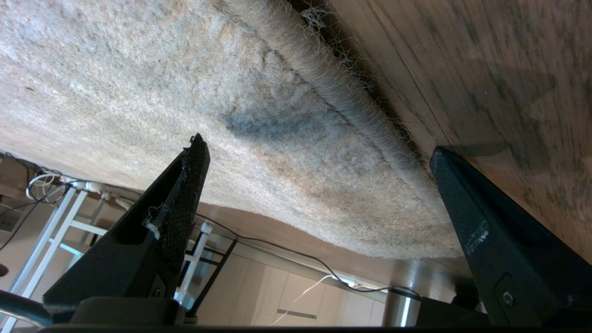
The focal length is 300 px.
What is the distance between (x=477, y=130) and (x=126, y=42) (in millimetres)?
149

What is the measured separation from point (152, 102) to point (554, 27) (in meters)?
0.17

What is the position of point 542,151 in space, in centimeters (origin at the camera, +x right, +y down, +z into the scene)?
(10.1, -0.8, 12.1)

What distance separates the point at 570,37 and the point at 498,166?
0.229ft

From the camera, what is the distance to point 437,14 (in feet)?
0.27

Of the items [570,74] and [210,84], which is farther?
[210,84]

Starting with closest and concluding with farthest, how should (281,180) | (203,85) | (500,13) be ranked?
(500,13) → (203,85) → (281,180)

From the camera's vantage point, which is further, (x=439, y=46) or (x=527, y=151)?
(x=527, y=151)

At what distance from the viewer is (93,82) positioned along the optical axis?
16.8 centimetres

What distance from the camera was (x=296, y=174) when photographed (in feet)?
0.66

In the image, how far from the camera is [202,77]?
13.0 centimetres

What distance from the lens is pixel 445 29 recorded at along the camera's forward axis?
0.09 m

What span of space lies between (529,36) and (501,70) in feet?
0.04

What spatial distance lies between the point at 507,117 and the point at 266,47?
0.301 feet

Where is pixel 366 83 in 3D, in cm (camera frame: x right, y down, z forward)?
(2.7, -3.4, 11.7)

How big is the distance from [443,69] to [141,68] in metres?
0.13

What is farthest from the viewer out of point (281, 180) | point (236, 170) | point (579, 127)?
point (236, 170)

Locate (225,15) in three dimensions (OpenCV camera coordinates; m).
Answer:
(-0.022, -0.050, 0.094)

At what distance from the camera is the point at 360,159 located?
162 millimetres

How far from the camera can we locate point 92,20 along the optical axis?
11.8 centimetres

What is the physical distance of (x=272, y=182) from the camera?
22.9 cm

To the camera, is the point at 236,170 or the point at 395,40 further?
the point at 236,170

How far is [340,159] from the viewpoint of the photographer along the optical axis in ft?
0.55
